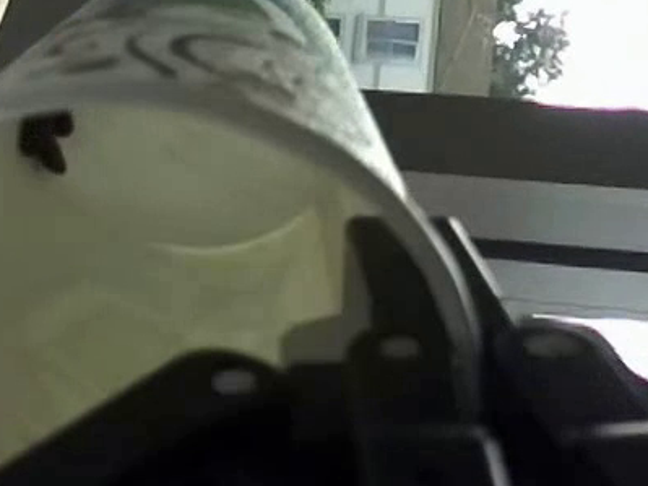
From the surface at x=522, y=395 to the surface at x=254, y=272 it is 4 in.
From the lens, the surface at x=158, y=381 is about 5 in away.
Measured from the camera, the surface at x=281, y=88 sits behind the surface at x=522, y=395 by 1 in.
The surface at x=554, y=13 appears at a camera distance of 183 in.
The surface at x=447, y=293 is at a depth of 6 in.
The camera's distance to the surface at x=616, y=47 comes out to 183 in.
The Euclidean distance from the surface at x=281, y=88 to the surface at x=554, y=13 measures 184 in.
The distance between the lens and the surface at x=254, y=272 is 9 in.
